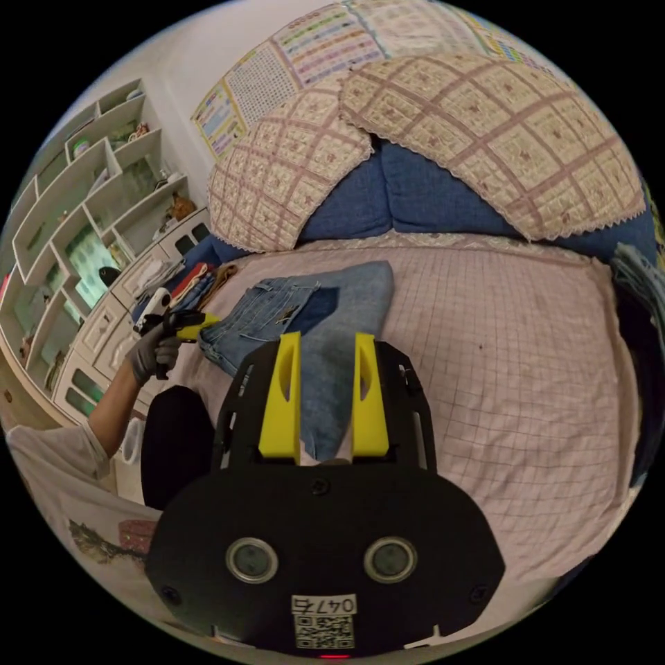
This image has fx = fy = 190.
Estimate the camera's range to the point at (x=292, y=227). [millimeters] 645
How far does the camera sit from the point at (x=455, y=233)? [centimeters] 44.2
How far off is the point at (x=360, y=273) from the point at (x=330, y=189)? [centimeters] 37.6
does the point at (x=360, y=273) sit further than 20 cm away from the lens yep
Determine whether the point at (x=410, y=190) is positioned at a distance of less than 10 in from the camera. nope
